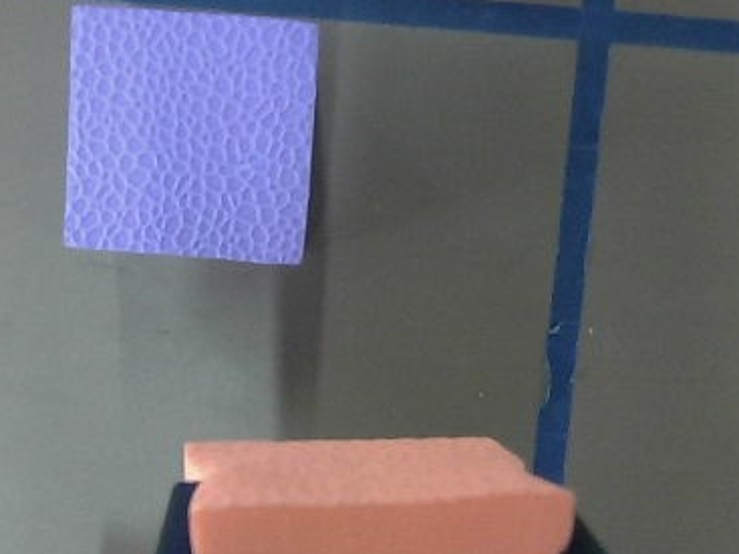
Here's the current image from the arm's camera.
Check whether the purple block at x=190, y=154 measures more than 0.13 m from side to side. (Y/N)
N

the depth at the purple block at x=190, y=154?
Depth: 9.0 in.

